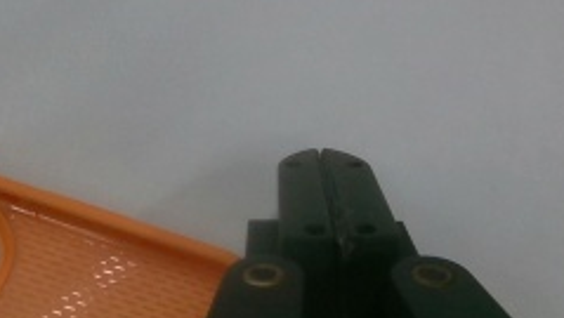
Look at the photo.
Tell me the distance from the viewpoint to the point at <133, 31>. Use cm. 12.8 cm
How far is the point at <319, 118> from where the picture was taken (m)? 0.125 m
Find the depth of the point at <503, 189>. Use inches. 4.9 in
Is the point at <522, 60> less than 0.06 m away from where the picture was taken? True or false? false
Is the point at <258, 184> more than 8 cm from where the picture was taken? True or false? true
